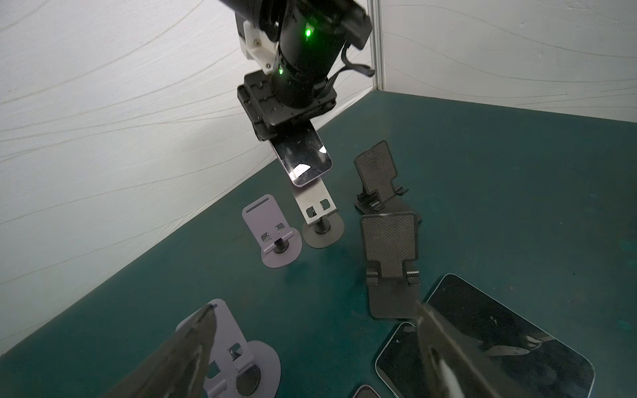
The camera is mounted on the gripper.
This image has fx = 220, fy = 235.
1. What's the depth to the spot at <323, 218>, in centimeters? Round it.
Looks like 45 centimeters.
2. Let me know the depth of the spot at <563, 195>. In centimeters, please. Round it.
Looks like 36 centimeters.
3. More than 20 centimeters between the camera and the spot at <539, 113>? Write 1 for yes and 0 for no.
1
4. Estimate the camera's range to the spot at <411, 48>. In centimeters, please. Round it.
Maybe 70 centimeters.
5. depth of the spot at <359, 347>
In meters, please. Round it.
It's 0.29 meters away.
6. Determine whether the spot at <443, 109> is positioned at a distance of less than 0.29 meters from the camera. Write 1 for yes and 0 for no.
0
